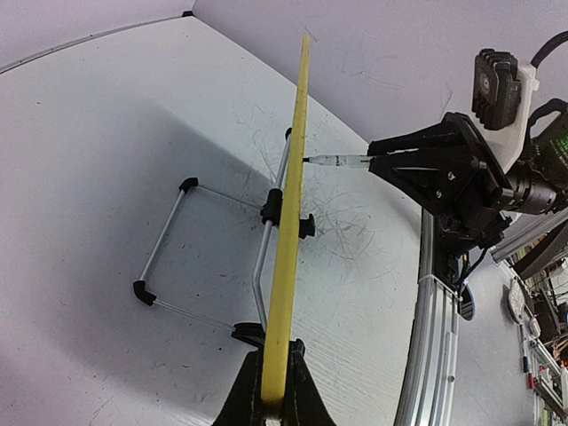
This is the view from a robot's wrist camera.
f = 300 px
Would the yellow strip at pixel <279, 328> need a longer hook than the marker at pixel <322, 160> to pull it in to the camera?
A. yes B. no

B

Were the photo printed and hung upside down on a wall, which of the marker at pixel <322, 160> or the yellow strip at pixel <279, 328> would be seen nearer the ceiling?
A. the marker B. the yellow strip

B

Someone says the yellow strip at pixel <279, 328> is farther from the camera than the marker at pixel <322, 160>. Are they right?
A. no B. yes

A

